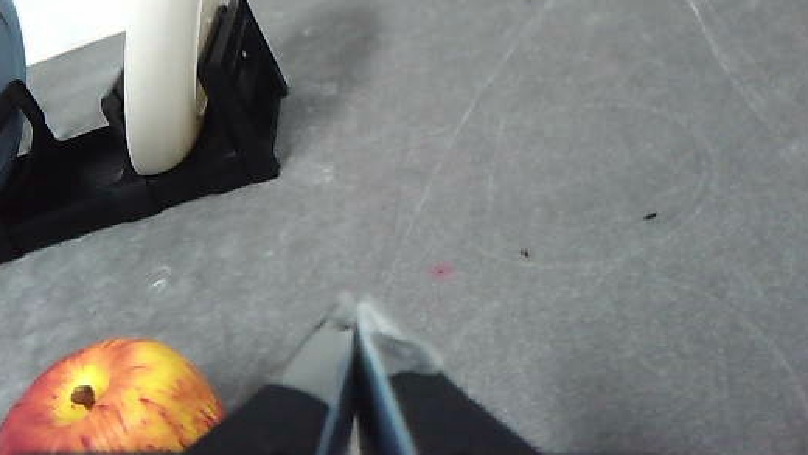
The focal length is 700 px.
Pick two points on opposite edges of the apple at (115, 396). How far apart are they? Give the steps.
True size ≈ 6.9 cm
Edges: (14, 404), (212, 390)
Size in the image = √((212 - 14)² + (404 - 390)²) = 198 px
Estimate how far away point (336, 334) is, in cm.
11.2
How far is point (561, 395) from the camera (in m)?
0.242
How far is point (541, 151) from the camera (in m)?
0.353
